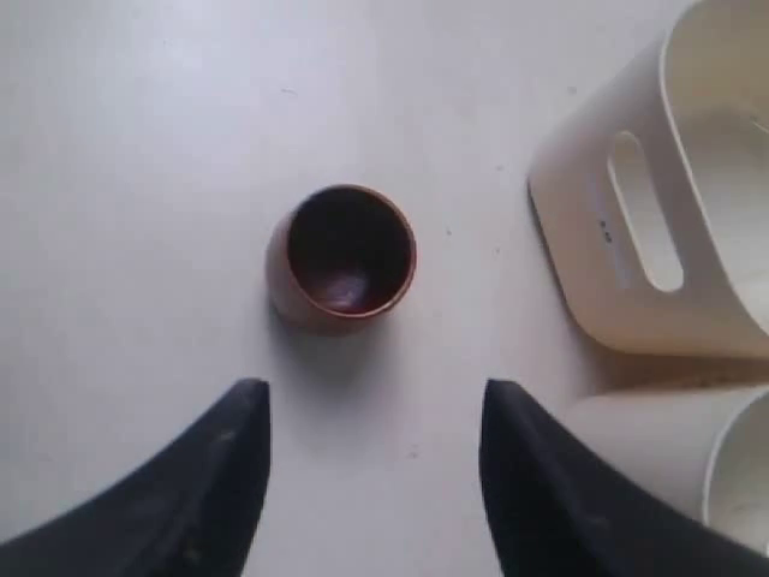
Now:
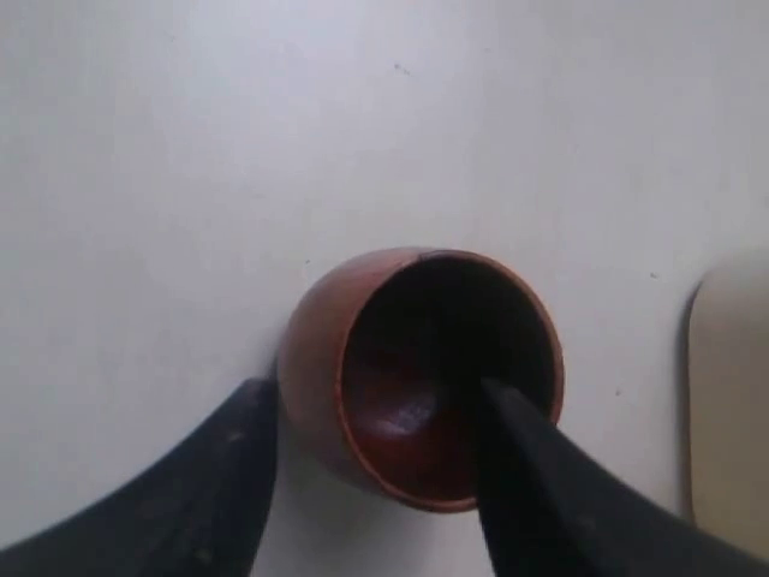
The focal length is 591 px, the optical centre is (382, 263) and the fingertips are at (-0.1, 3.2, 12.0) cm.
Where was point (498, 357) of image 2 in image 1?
[385, 242]
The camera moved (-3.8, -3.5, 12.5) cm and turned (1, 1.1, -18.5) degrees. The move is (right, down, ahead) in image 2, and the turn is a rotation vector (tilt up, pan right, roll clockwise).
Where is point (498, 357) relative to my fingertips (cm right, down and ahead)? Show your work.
Same point in image 1: (385, 242)
Lens distortion: small
Corrected for the turn = (385, 242) rotated by (-1, -1.1, 18.5) degrees = (379, 252)
Parallax in x = 379 − 498 = -119 px
Pixels from centre = 379 − 382 = -3 px
Depth = (focal length × move right − pixels from centre × move ahead) / parallax = (591 × (-3.8) − (-3) × 12.5) / (-119) = (-2245.8 − (-37.5)) / (-119) = -2208.3 / (-119) = 18.6 cm
Right of the camera = (x − centre x) × depth / focal length = (498 − 382) × 18.6 / 591 = 3.7 cm
Down from the camera = (y − centre y) × depth / focal length = (357 − 263) × 18.6 / 591 = 3.0 cm
From the fingertips = (right, down, depth) − fingertips = (3.7, 3.0, 18.6) − (-0.1, 3.2, 12.0) = (3.8, -0.2, 6.6) cm
Would closing now pinch that exact spot? no
